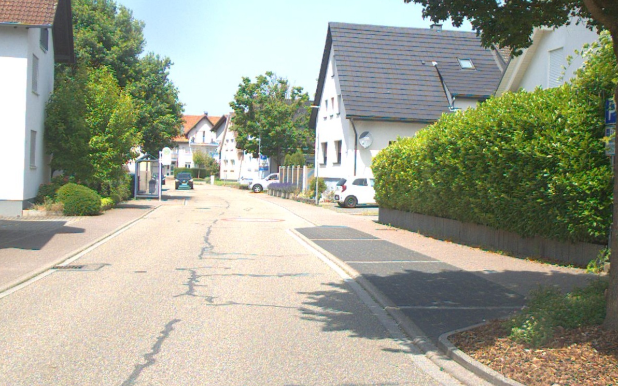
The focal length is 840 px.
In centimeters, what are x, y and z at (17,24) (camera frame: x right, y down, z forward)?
(-1015, -561, 2914)

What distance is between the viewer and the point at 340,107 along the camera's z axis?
46672 mm

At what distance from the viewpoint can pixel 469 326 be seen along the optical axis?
8.64m

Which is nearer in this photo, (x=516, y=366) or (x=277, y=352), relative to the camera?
(x=516, y=366)

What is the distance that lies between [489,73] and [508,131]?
3157 centimetres

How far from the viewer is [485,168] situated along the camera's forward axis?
1776cm

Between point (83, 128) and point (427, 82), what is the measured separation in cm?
2015

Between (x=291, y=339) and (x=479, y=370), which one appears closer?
(x=479, y=370)

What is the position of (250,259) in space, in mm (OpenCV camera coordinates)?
(-1127, 1218, 16107)

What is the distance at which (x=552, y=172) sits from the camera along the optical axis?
15.0 meters

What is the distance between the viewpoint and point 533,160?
50.6ft

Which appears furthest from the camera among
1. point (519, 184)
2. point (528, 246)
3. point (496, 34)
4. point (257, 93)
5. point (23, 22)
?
point (257, 93)

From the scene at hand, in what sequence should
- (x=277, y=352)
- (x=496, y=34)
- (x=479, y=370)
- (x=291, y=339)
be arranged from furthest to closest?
1. (x=496, y=34)
2. (x=291, y=339)
3. (x=277, y=352)
4. (x=479, y=370)

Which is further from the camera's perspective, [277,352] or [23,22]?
[23,22]

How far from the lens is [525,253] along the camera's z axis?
17338 mm

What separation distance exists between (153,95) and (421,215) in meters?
31.3

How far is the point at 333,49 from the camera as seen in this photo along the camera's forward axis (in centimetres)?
4850

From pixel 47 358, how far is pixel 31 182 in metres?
25.3

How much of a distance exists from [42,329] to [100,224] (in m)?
18.3

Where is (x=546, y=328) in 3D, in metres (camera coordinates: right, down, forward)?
(2.04, 1.11, 7.22)

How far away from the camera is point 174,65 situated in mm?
52279

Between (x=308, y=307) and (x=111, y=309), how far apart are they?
7.69 ft

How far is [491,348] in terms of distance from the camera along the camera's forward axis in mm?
7202
